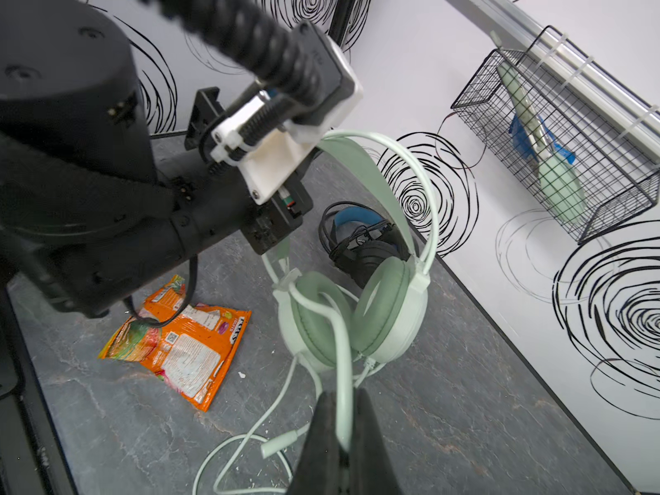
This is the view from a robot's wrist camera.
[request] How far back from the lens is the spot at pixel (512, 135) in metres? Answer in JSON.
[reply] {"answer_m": 0.460}
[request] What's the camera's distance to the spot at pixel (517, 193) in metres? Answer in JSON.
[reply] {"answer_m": 0.566}
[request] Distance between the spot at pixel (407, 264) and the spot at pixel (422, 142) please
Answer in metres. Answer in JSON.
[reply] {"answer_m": 0.515}
